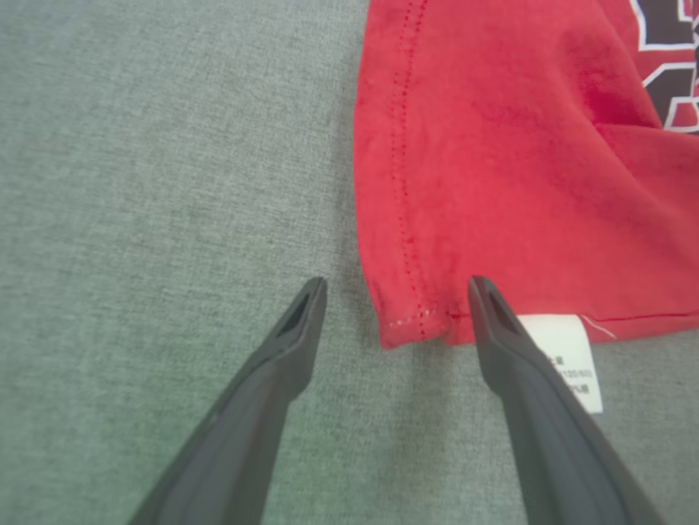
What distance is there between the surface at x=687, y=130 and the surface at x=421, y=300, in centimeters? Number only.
16.7

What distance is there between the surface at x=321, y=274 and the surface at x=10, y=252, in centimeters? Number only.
8.2

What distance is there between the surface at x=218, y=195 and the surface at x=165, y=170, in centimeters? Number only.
1.8

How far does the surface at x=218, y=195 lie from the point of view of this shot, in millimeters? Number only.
116

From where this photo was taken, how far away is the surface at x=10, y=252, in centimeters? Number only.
9.9

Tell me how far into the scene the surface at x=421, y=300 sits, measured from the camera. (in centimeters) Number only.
11.2

